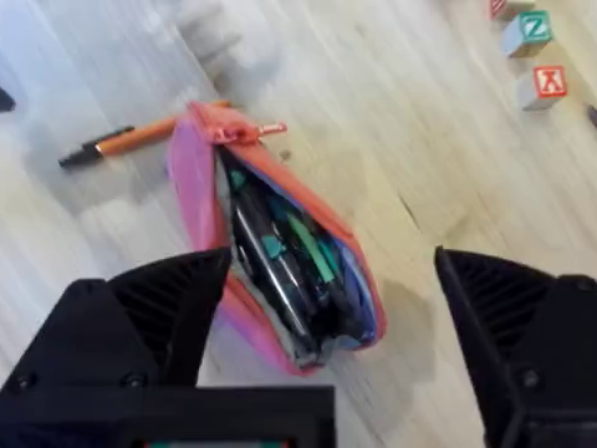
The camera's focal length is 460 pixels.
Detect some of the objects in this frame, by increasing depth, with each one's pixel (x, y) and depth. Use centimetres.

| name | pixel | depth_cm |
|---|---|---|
| pink pencil case | [205, 141] | 30.3 |
| black pen | [260, 242] | 35.2 |
| orange pen | [124, 140] | 37.9 |
| wooden letter block | [544, 86] | 41.2 |
| wooden letter block | [527, 34] | 41.8 |

